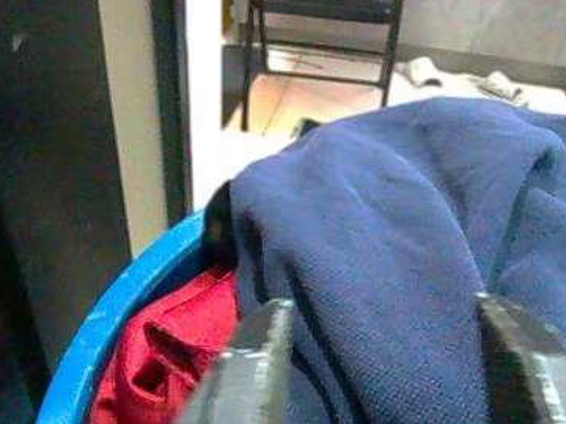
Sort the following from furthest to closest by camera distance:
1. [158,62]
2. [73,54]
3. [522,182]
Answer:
[158,62] > [73,54] > [522,182]

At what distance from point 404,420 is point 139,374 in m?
0.10

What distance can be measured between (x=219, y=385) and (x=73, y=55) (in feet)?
0.76

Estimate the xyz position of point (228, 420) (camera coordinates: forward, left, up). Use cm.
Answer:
(7.8, 0.7, -2.6)

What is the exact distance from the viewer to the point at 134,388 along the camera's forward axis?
200mm

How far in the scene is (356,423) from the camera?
0.15 m

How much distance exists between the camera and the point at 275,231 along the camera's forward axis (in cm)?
19.8

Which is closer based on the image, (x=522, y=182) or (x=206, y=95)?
(x=522, y=182)

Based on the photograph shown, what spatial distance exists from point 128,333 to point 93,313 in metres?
0.03

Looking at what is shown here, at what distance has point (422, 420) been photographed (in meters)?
0.14

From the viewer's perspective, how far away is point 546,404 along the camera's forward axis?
0.08 m

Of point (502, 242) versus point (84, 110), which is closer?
point (502, 242)

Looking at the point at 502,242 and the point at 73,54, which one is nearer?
the point at 502,242

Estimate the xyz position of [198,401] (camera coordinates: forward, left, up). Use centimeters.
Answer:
(8.2, 1.1, -2.4)

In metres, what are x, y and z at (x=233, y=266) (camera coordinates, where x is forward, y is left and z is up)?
(0.243, 0.018, -0.021)

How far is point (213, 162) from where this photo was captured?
1286 mm

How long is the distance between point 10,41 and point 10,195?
2.20 inches

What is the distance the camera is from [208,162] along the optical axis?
4.135 ft

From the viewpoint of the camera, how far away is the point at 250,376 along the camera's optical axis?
0.277 ft

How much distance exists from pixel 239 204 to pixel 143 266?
55 millimetres

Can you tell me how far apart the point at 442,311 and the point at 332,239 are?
4.3cm

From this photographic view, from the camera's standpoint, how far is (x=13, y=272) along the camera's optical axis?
0.825 ft

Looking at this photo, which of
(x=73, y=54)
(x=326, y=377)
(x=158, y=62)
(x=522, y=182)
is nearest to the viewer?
(x=326, y=377)
